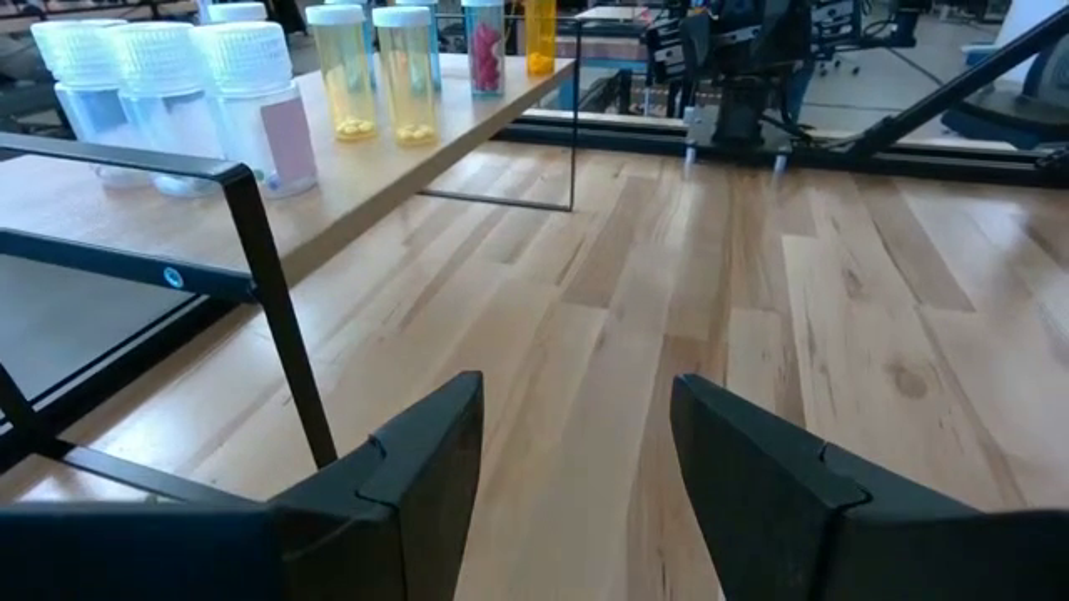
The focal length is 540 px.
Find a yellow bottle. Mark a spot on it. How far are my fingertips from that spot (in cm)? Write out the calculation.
Where the fingertips would meet: at (588, 399), depth ≈ 11.0 cm
Yellow bottle: at (398, 57), depth ≈ 25.4 cm
Ahead = object depth - fingertip depth = 25.4 - 11.0 = 14.4 cm
Right of the fingertips ≈ -7.6 cm
Down from the fingertips ≈ -13.6 cm
Total distance = sqrt(ahead^2 + right^2 + down^2) = sqrt(14.4^2 + (-7.6)^2 + (-13.6)^2) = 21.2 cm
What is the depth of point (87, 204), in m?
0.211
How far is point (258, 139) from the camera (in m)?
0.190
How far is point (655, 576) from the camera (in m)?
0.233
